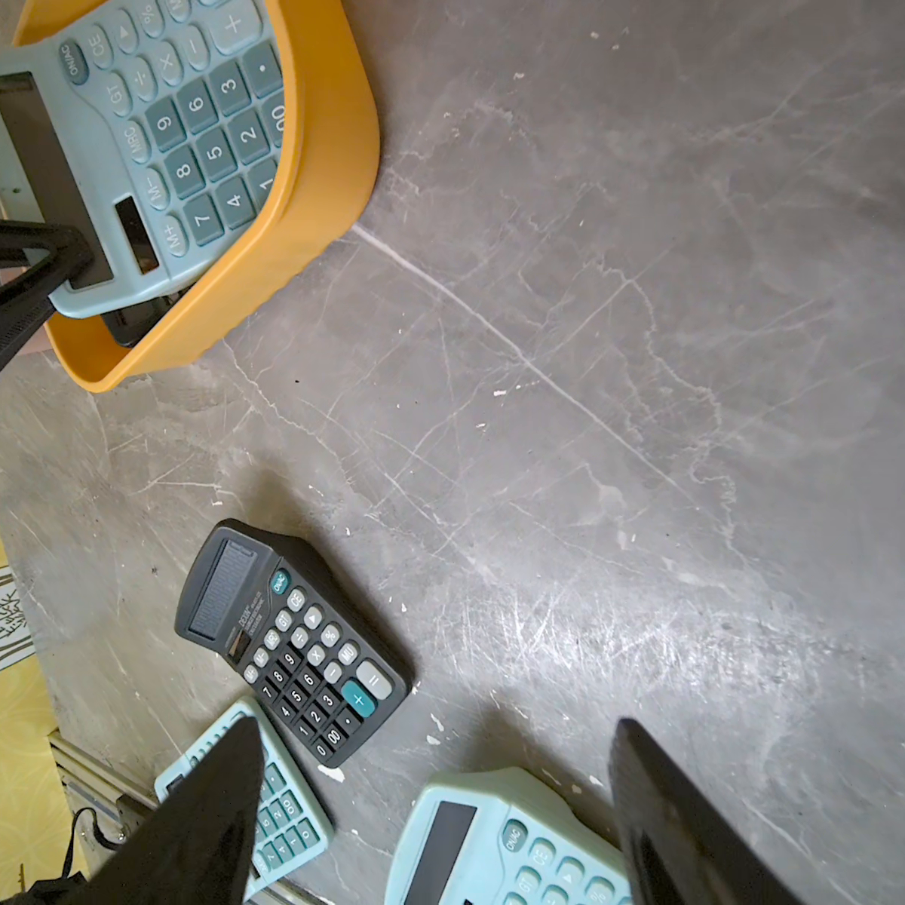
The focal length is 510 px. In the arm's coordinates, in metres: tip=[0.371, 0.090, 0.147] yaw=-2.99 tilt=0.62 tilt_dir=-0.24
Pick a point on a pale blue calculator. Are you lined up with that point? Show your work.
Pale blue calculator: pixel (495, 843)
Spot straight below the gripper: (621, 512)
Gap right in the picture ≈ -0.040 m
Gap up in the picture ≈ -0.164 m
Picture right, in the arm's axes = (cos(yaw), sin(yaw)) = (cos(-2.99), sin(-2.99)) = (-0.989, -0.151)
Picture up, in the arm's axes = (-sin(yaw), cos(yaw)) = (0.151, -0.989)
Move = gap right × picture right + gap up × picture up = -0.040 × (-0.989, -0.151) + (-0.164) × (0.151, -0.989) = (0.015, 0.168) m
Target = tip + move = (0.371, 0.090) + (0.015, 0.168) = (0.386, 0.258) m
Length of the move = √(0.015² + 0.168²) = 0.169 m
Lined up (within 0.02 m)? 0.169 ≥ 0.02, so no
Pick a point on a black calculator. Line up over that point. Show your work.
Black calculator: pixel (264, 608)
Spot straight below the gripper: (621, 512)
Gap right in the picture ≈ -0.205 m
Gap up in the picture ≈ -0.095 m
Picture right, in the arm's axes = (cos(yaw), sin(yaw)) = (cos(-2.99), sin(-2.99)) = (-0.989, -0.151)
Picture up, in the arm's axes = (-sin(yaw), cos(yaw)) = (0.151, -0.989)
Move = gap right × picture right + gap up × picture up = -0.205 × (-0.989, -0.151) + (-0.095) × (0.151, -0.989) = (0.188, 0.125) m
Target = tip + move = (0.371, 0.090) + (0.188, 0.125) = (0.559, 0.215) m
Length of the move = √(0.188² + 0.125²) = 0.226 m
Lined up to begin with (within 0.02 m)? 0.226 ≥ 0.02, so no
